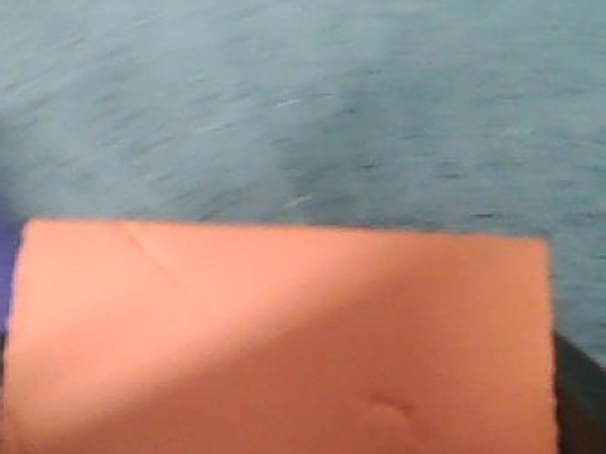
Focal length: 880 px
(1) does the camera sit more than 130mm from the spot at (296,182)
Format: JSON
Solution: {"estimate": true}
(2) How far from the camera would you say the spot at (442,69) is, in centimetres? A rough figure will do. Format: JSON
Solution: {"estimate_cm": 27}
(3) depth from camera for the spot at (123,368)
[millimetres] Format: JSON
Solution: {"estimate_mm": 98}
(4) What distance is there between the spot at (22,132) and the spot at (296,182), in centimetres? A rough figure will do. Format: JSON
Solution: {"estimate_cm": 9}
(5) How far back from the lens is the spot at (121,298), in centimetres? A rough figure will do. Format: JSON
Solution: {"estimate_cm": 10}
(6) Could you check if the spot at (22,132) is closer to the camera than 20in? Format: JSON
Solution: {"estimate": true}
